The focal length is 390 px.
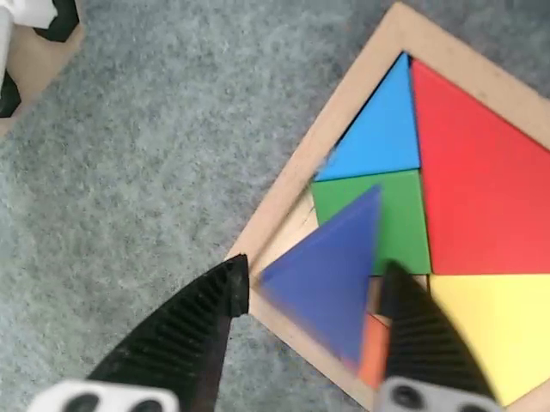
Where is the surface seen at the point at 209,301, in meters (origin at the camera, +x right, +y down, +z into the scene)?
(-0.016, 0.027, 0.104)

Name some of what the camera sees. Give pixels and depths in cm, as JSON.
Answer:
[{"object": "dark blue triangle", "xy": [331, 283], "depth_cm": 13.9}, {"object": "wooden tray", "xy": [343, 112], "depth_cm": 13.1}, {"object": "green square", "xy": [405, 227], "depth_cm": 13.5}]

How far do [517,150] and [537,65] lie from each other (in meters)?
0.03

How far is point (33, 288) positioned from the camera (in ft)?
0.70

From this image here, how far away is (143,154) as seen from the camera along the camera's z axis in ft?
0.54

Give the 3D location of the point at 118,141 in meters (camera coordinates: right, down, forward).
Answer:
(-0.064, -0.025, 0.164)

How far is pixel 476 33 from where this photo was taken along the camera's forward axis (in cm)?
11.8

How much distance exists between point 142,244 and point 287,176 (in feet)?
0.27

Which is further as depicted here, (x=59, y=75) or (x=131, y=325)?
(x=131, y=325)

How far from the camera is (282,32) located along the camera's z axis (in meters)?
0.13

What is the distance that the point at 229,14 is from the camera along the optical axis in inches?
5.25

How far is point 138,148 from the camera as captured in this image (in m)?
0.16

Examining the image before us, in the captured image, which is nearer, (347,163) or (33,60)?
(347,163)

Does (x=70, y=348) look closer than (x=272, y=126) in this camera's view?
No

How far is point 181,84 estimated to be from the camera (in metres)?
0.15

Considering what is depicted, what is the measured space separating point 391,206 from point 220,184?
67 mm

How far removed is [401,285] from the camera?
0.11 m

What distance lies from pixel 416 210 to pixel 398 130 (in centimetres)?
2.8
